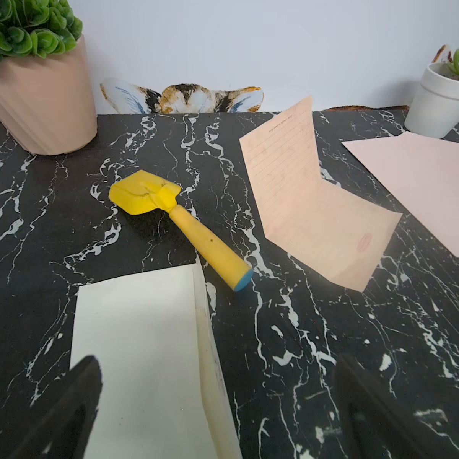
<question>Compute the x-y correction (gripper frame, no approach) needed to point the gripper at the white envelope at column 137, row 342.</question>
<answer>left by 2.5 in, down by 3.3 in</answer>
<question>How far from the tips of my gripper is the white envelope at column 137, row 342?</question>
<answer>5.2 in</answer>
